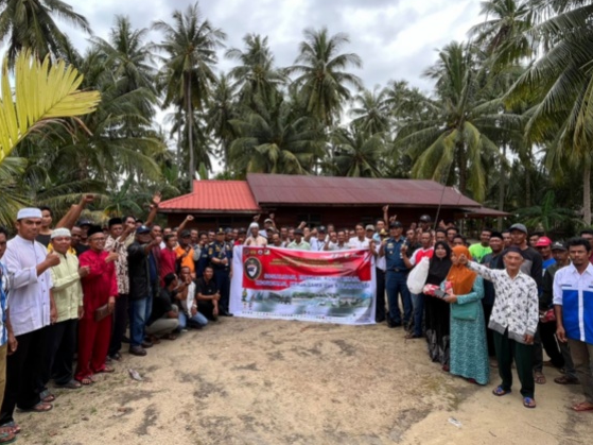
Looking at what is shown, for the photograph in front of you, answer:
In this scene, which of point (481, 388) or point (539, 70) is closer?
point (481, 388)

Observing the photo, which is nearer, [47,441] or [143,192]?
[47,441]

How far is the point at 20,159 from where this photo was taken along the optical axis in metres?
6.03

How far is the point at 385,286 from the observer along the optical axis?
6.88 metres

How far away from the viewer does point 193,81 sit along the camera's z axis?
24.7 meters

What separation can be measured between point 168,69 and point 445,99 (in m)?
17.3

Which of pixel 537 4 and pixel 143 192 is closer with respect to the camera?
pixel 537 4

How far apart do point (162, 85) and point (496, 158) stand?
22744 millimetres

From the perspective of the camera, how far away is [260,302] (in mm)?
7256

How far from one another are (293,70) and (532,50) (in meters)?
20.4

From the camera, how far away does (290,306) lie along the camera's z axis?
23.3 feet

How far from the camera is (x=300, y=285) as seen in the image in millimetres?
7110

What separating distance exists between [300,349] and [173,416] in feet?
7.20

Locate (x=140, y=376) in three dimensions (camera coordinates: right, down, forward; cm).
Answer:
(-186, 182, 458)

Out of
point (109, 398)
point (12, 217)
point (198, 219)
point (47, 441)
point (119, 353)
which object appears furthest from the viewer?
point (198, 219)

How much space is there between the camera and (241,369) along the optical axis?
4.83m

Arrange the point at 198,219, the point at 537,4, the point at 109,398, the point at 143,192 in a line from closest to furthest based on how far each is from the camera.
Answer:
the point at 109,398 < the point at 537,4 < the point at 198,219 < the point at 143,192

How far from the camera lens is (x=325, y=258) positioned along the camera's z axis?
704 cm

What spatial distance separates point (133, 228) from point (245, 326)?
2688mm

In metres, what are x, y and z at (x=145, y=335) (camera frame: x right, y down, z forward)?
(-2.27, 1.68, 5.77)

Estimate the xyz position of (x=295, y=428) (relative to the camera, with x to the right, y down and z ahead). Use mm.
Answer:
(-13, 1880, 3562)

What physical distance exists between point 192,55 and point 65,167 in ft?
38.0

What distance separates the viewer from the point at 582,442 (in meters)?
3.40
